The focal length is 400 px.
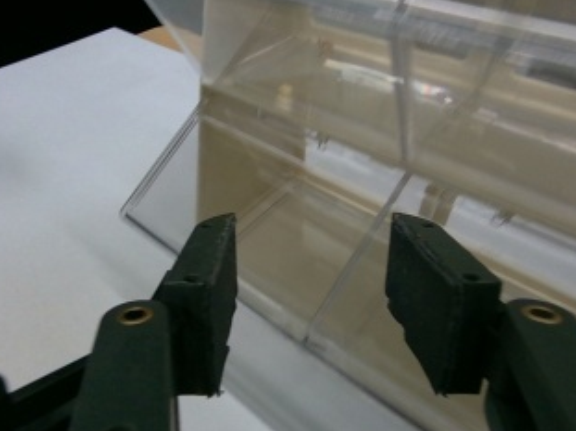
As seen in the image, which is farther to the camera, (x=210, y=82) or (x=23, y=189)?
(x=23, y=189)

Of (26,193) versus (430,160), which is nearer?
(430,160)

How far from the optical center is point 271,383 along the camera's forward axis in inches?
9.43

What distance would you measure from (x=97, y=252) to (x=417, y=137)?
25.2 centimetres

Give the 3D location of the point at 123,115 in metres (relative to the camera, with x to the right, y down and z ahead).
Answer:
(-0.189, -0.114, 0.456)

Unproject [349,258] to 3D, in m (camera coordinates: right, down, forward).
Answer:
(0.046, 0.032, 0.305)

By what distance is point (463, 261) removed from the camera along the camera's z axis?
80 millimetres

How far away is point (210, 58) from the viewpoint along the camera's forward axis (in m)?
0.223

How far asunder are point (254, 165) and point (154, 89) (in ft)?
0.852

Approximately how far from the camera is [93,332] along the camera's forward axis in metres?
0.263

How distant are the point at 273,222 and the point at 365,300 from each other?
0.100 m

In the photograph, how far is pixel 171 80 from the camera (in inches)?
20.37

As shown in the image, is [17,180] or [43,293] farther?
[17,180]

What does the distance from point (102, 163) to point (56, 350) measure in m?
0.199

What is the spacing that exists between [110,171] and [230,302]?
1.116 feet

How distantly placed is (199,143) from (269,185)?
4.68 inches

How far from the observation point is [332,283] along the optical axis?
28.9 centimetres

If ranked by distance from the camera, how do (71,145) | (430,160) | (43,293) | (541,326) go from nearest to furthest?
(541,326), (430,160), (43,293), (71,145)

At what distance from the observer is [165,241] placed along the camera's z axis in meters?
0.214

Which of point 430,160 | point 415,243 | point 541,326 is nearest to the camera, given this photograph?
point 541,326

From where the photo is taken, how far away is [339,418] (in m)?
0.226

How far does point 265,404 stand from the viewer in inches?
9.10

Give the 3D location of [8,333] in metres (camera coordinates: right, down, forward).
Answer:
(-0.185, 0.079, 0.260)
